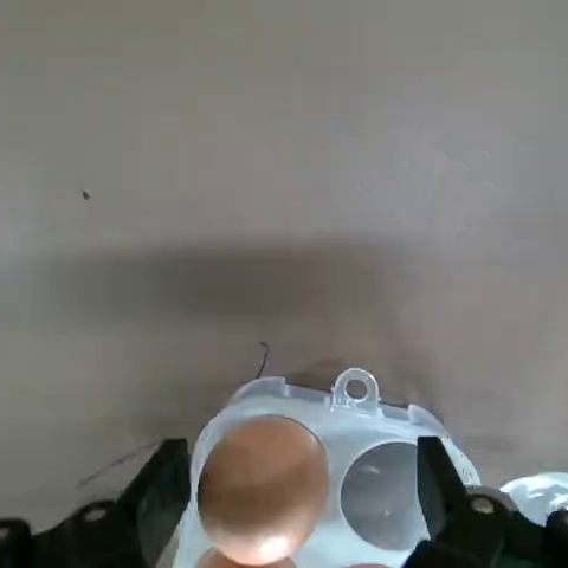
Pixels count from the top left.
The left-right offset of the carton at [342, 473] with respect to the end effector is 0.5 inches right.
